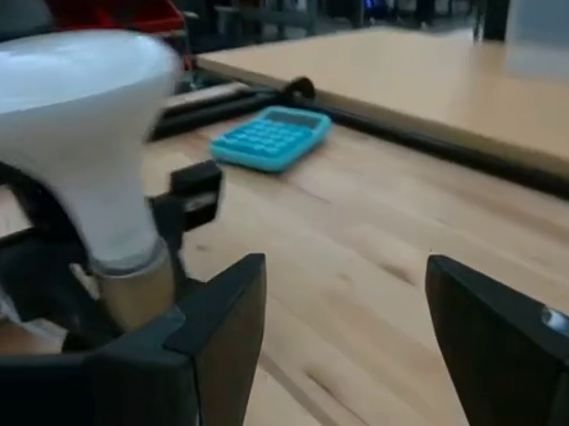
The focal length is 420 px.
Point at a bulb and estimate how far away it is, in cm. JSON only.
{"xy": [49, 99], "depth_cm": 14.2}
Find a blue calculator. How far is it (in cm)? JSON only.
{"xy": [266, 144], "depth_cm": 50.5}
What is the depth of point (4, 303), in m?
0.24
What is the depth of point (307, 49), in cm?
109.3
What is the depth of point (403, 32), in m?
1.35
